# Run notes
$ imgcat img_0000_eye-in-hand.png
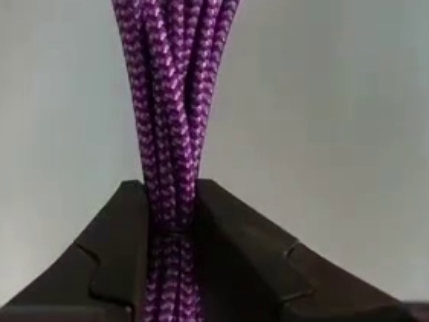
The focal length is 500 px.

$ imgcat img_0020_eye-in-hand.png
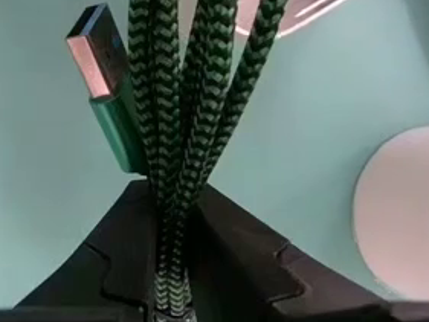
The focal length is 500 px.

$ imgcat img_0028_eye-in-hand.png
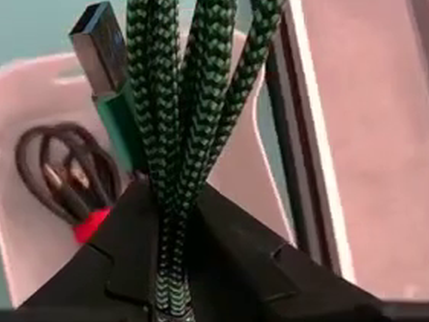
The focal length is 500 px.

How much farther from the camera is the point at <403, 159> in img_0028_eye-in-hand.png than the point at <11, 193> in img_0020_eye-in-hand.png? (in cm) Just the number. 112.2
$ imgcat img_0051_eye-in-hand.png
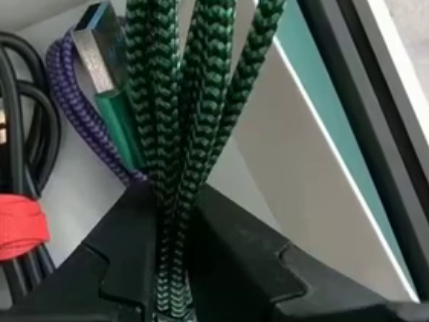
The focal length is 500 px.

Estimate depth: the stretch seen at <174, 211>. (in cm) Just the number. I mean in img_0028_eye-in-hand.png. 9.7
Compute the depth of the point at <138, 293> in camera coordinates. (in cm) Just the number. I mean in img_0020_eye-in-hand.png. 6.2
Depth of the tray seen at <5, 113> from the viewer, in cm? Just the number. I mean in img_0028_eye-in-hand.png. 24.4
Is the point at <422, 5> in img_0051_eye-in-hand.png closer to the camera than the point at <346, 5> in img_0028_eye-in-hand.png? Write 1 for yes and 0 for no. 1
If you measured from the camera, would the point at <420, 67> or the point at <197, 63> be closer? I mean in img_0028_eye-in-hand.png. point at <197, 63>
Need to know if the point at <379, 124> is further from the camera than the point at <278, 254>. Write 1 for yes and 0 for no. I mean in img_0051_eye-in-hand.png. 1
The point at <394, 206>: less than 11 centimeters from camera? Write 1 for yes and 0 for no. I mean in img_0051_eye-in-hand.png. 0
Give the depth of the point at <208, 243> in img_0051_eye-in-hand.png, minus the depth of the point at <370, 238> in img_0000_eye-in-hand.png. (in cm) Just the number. -10.0
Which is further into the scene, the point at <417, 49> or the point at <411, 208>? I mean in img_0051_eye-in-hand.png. point at <417, 49>
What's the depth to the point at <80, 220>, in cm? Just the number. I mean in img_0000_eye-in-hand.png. 14.8
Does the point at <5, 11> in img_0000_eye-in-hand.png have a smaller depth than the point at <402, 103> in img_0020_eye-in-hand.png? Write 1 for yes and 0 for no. 1
